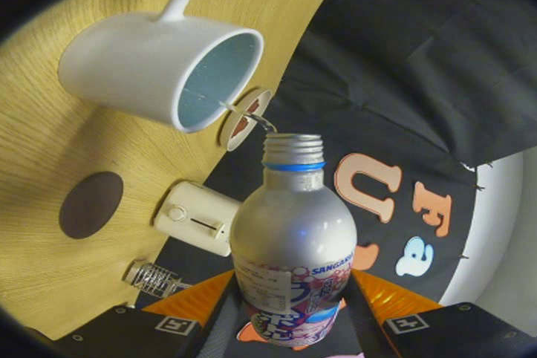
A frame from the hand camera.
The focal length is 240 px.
**Width of the silver bottle at <294, 223> please. I need it in mm. A rough figure will do. Leave out the unit.**
59

**In terms of distance to the camera, which is greater: the white cup at <151, 64> or the silver bottle at <294, 223>?**
silver bottle

